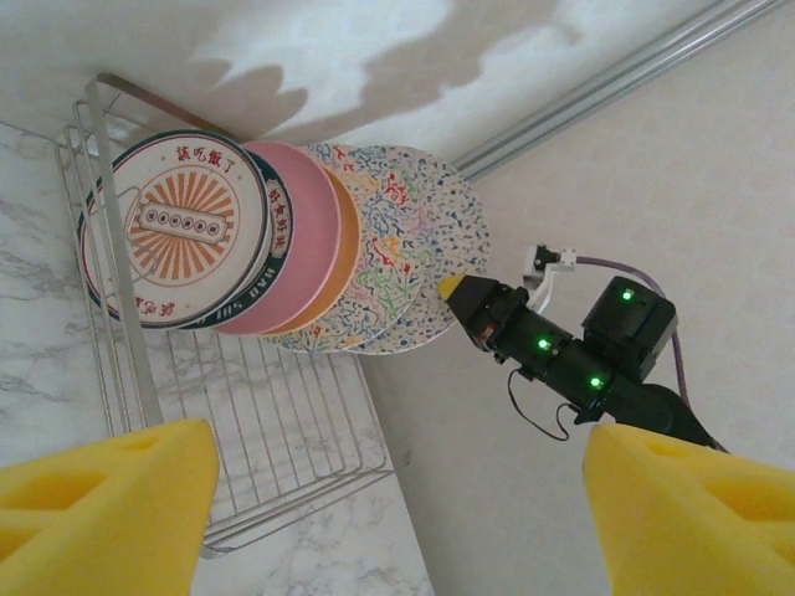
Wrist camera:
### With the gripper not moving, is it right or left that the pink plate at (299,284) must go in the image to align with it? Answer in JSON.
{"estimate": "right"}

### Is the gripper positioned left of the orange plate at (343,270)? Answer in JSON.
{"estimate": false}

